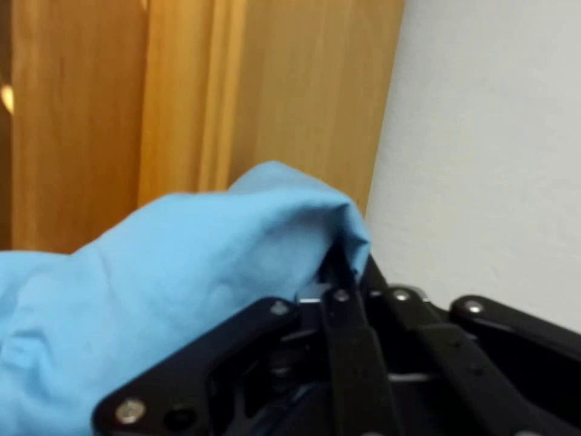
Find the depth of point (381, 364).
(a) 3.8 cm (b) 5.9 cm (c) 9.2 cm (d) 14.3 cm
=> c
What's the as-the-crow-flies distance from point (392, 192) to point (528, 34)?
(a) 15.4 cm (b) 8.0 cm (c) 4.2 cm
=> a
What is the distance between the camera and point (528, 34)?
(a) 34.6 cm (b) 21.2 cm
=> a
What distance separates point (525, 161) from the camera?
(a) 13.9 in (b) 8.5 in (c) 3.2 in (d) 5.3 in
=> a
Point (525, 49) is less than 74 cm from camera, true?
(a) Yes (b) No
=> a
